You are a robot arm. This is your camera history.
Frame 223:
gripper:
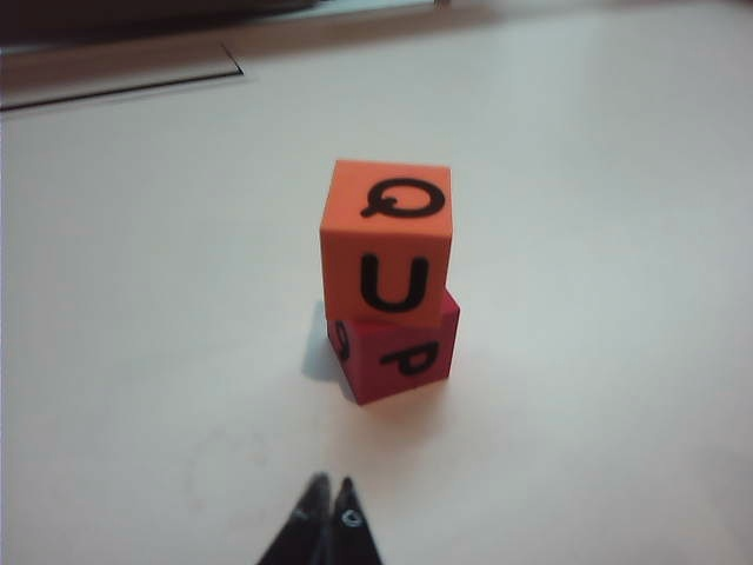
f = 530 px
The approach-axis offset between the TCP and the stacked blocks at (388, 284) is 13.1 cm.
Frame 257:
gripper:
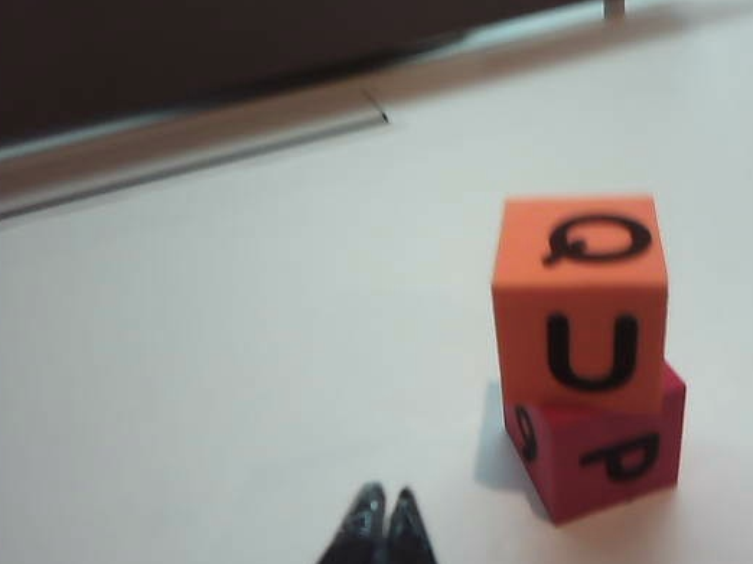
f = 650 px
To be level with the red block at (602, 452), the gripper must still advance 10.2 cm.
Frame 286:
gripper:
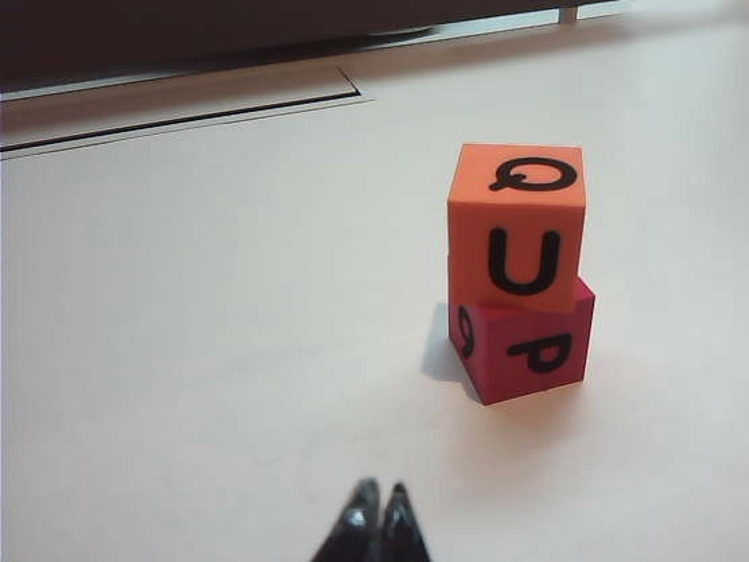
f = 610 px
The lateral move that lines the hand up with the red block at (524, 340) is 4.3 cm right.
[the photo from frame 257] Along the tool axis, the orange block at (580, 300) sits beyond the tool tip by 10.1 cm.
